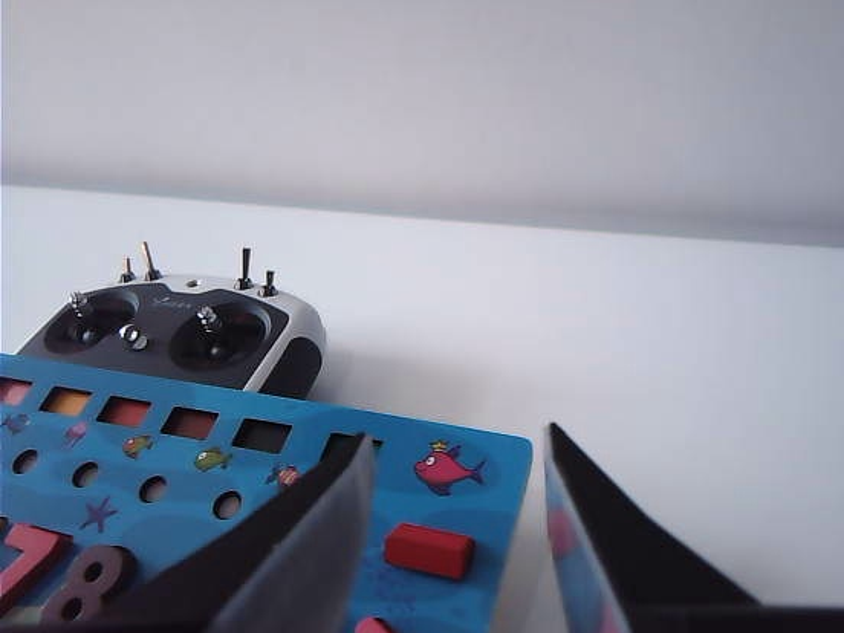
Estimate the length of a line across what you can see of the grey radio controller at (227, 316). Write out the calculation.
Physical size ~ 14.8 cm
Edges: (77, 293), (325, 332)
Size in pixels = sqrt((325 - 77)**2 + (332 - 293)**2) = 251 px
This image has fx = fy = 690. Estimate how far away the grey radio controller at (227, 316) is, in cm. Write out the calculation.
Depth = focal length * physical size / size in pixels = 690 * 14.8 / 251 = 40.7 cm
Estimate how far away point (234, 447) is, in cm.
30.9
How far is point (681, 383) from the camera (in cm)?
40.2
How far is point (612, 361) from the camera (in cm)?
42.3
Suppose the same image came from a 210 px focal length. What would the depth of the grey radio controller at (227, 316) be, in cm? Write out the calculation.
Depth = focal length * physical size / size in pixels = 210 * 14.8 / 251 = 12.4 cm
